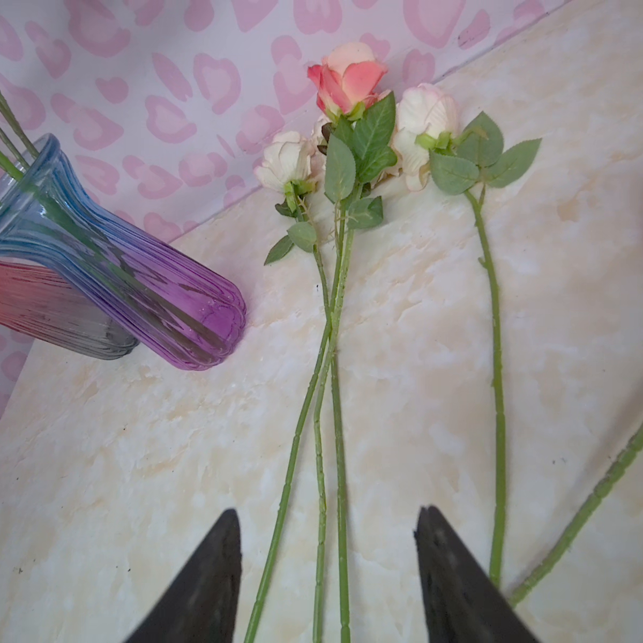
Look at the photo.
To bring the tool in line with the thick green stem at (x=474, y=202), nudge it right.
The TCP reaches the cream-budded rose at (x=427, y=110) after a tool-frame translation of 9.9 centimeters to the right, 10.2 centimeters up and 31.8 centimeters forward.
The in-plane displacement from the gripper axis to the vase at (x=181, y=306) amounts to 13.4 centimeters to the left and 5.5 centimeters down.
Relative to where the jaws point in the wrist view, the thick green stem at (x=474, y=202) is 3.5 centimeters up.
